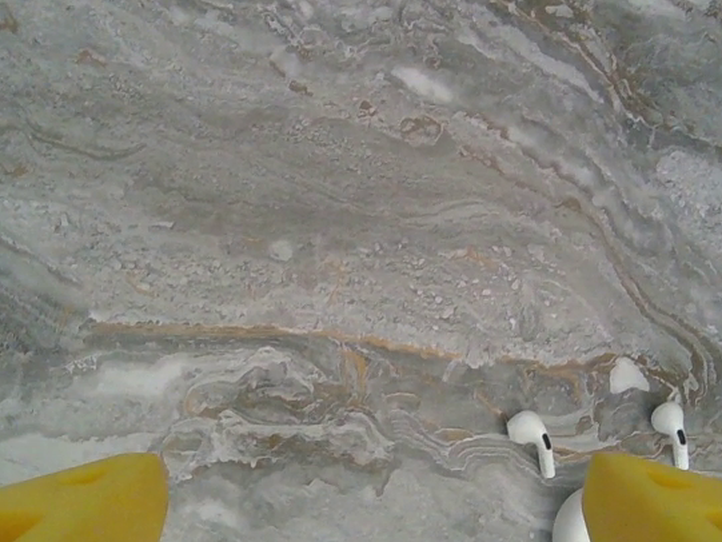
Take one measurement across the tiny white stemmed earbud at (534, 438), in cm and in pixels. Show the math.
Physical size ≈ 2.7 cm
Endpoints: (513, 415), (553, 460)
Apparent size = √((553 − 513)² + (460 − 415)²) = 60 px
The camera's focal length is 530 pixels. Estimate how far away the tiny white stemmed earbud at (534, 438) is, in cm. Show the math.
Depth = focal length × physical size ÷ apparent size = 530 × 2.7 ÷ 60 = 23.9 cm
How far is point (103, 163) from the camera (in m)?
0.235
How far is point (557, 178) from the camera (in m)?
0.272
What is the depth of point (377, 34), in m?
0.271
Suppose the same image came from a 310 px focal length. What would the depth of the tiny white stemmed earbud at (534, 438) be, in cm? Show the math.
Depth = focal length × physical size ÷ apparent size = 310 × 2.7 ÷ 60 = 13.9 cm
